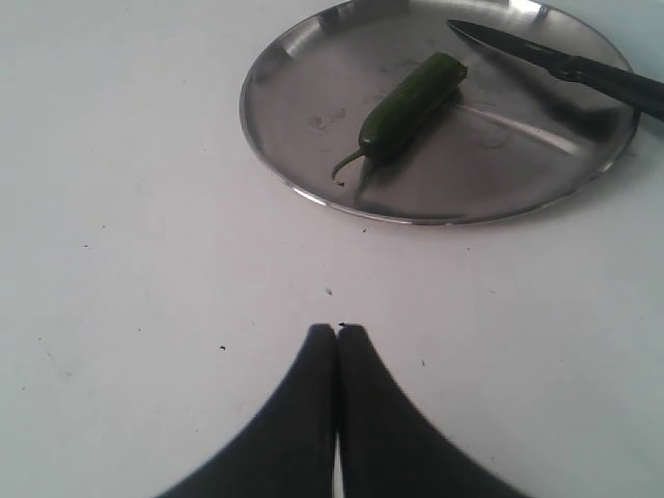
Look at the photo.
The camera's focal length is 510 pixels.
<question>How should I move, left or right, to get my gripper in line with the knife at (x=639, y=92)?</question>
<answer>right</answer>
<question>Give me the in-plane correction for aiming the gripper at the vegetable at (x=392, y=123). In centimeters, please.</question>
<answer>right by 3.7 / up by 1.9</answer>
<question>how far in front of the tool tip is the vegetable at (x=392, y=123), along the approach
In centimeters, please. Just the number.</question>
<answer>22.0</answer>
<question>TCP to the plate at (x=522, y=137), side/vertical/depth components? In centimeters, please.</question>
<answer>right by 12.2 / up by 0.9 / forward by 22.8</answer>
<question>Looking at the wrist camera feed, what's the up/down separation between the knife at (x=639, y=92) and the gripper's pointing line? In centimeters, please.</question>
<answer>up by 3.9</answer>
<question>What depth does the camera see the knife at (x=639, y=92) at? In centimeters, please. Just the number.</question>
<answer>30.2</answer>
